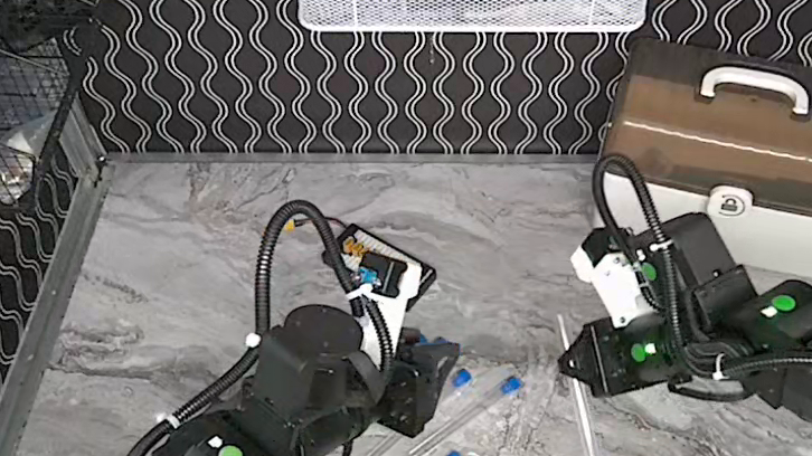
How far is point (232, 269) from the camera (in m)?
1.107
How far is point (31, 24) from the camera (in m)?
0.935
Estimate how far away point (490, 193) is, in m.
1.197
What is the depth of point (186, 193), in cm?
119.6
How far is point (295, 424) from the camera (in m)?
0.571
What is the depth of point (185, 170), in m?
1.223
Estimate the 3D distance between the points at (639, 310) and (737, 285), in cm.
11.2
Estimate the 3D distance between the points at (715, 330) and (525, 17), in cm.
46.5
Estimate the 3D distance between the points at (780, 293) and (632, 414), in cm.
40.7
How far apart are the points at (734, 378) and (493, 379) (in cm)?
44.0
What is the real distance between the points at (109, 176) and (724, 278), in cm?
94.1
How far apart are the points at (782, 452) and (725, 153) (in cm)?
34.6
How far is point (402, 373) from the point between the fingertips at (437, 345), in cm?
10.8
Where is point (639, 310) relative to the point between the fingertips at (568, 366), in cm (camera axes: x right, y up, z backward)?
4.9, 6.2, 8.7
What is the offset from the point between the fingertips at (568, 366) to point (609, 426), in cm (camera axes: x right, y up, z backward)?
6.9, -9.1, -14.8
